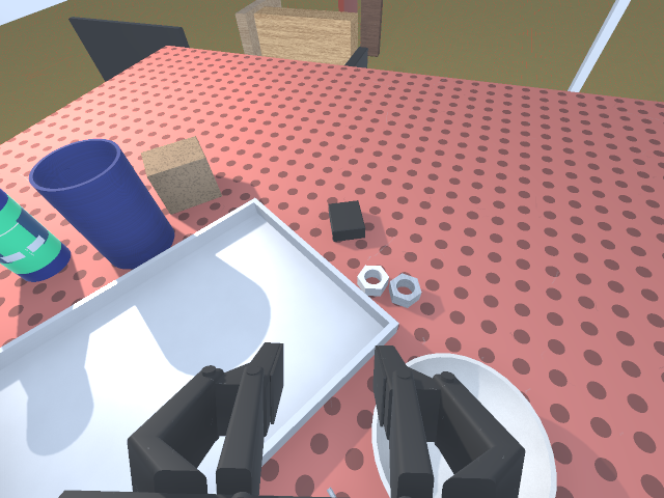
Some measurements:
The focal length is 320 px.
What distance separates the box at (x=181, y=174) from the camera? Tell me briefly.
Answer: The box at (x=181, y=174) sits about 35.1 centimetres away.
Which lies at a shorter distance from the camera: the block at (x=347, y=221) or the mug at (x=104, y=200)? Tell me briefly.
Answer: The mug is nearer the lens.
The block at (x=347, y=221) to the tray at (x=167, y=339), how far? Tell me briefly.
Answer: My estimate is 20.2 centimetres.
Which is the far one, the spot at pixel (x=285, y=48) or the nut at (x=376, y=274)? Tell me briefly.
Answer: The spot at pixel (x=285, y=48) lies farther out.
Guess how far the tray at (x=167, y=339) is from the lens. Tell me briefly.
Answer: Its depth is about 27.9 centimetres.
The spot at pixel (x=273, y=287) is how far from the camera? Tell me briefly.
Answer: That's 30.7 centimetres.
